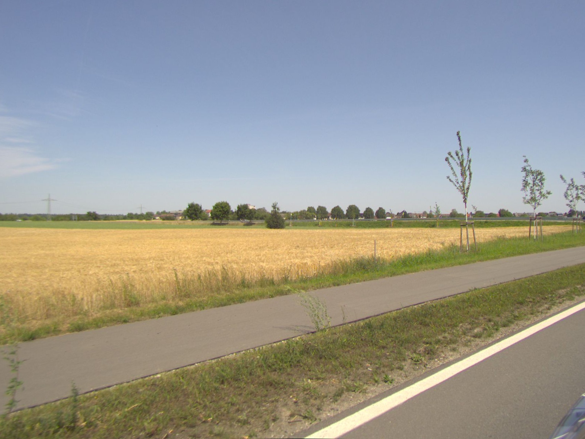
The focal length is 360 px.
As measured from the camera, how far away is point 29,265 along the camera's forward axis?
15.2 metres

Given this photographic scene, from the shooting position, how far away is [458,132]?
778 inches

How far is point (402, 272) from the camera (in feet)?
42.2

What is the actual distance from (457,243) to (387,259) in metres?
7.73

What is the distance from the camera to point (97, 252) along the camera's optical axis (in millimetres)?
21480

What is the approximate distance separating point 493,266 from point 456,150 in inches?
296

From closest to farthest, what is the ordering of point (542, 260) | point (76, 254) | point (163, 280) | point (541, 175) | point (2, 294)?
1. point (2, 294)
2. point (163, 280)
3. point (542, 260)
4. point (76, 254)
5. point (541, 175)

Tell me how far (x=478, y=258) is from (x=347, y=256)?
610 cm

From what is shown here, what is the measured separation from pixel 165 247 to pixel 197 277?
49.4 feet

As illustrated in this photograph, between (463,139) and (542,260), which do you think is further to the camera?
(463,139)

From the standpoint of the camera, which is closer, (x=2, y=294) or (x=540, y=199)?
(x=2, y=294)

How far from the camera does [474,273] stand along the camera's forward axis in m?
12.2

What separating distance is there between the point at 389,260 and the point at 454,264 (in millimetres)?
2565

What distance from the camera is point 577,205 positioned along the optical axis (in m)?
39.1

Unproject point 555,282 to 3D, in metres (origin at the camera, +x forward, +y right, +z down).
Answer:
(7.77, 5.73, 1.32)

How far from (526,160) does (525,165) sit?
1.91 ft

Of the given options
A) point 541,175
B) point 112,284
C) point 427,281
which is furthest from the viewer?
point 541,175

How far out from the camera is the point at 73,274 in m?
10.5

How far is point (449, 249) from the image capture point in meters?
20.2

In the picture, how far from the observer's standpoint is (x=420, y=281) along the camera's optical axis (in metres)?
11.1

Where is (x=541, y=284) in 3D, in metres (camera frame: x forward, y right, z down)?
(7.43, 5.18, 1.30)

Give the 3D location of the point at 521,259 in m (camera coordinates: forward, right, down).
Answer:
(15.74, 10.09, 1.69)

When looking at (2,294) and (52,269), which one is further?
(52,269)
